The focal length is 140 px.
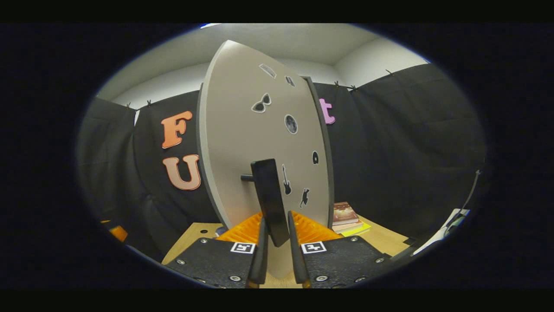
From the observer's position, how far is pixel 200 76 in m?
1.146

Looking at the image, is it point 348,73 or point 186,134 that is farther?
point 348,73

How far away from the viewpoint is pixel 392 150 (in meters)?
0.896

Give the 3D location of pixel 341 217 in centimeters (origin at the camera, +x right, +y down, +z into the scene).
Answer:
(36.7, 38.2, 66.8)

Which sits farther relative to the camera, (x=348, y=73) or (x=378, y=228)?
(x=348, y=73)

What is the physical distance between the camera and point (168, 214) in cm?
83.3

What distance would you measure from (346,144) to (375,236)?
854 mm

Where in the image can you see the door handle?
(269, 199)

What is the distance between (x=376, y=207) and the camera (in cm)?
101.2

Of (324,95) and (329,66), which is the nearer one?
(324,95)

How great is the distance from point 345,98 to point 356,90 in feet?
0.701

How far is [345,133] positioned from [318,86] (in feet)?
1.828

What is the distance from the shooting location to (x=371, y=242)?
440 millimetres

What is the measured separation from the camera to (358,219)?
60.5 centimetres

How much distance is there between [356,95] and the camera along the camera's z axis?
110.2 cm

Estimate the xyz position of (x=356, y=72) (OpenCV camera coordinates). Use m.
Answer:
(1.160, -1.453, 1.377)

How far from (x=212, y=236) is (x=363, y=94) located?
1.904 m

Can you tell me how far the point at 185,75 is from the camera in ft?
3.621
